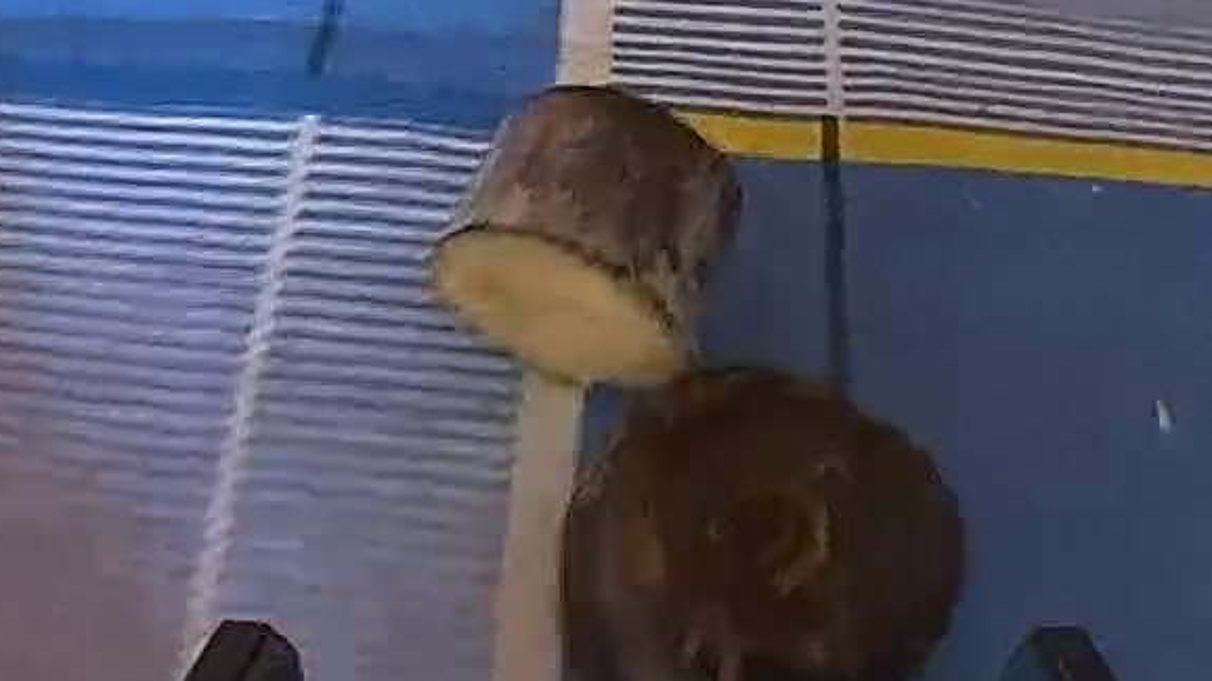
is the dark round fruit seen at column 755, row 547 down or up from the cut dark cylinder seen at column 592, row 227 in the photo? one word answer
Down
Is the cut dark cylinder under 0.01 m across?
No
